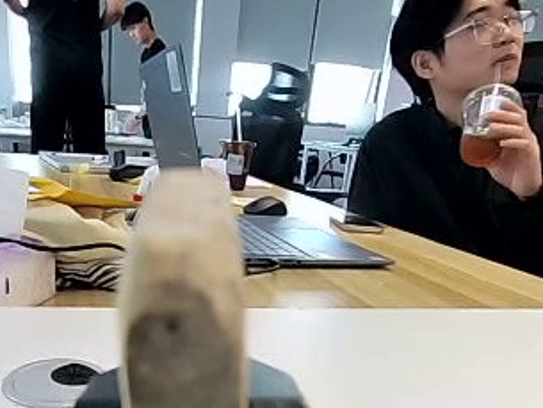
What distance separates the spot at pixel (182, 186) from the camera in centimetres? -> 6.8 cm
What distance separates the spot at pixel (531, 168) from the camera in centimetres? -> 88.3 cm
What distance separates the spot at pixel (4, 407) from the camera in centimetres? -> 20.1 cm
What distance separates the spot at pixel (157, 195) from the camera in centimetres? -> 6.5 cm
